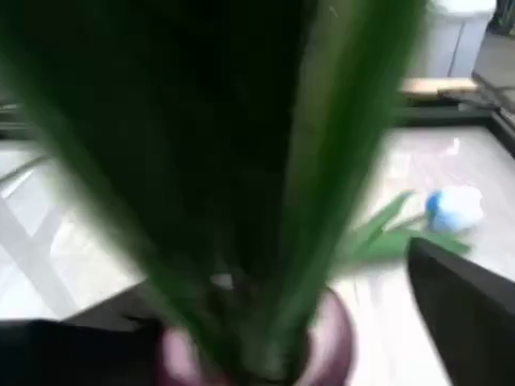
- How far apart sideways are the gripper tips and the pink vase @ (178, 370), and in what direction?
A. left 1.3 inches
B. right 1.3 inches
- A
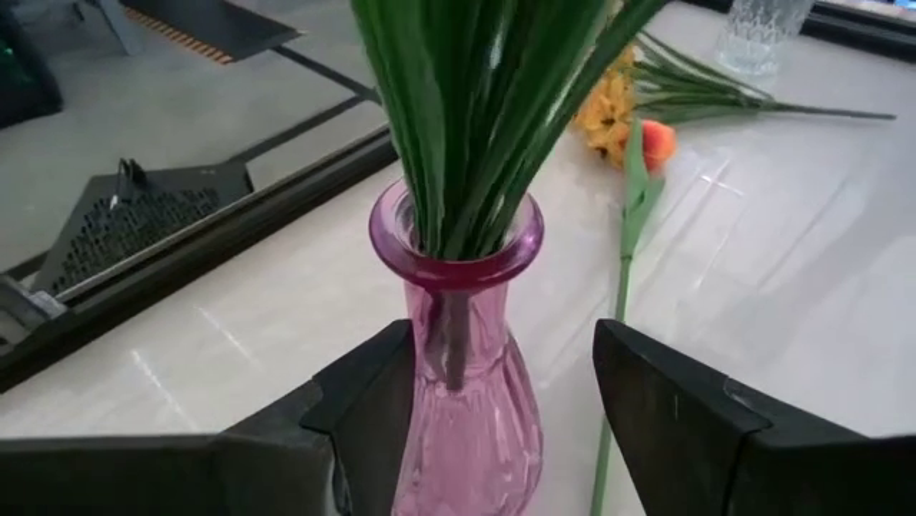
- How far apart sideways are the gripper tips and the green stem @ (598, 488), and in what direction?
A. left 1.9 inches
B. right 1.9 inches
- B
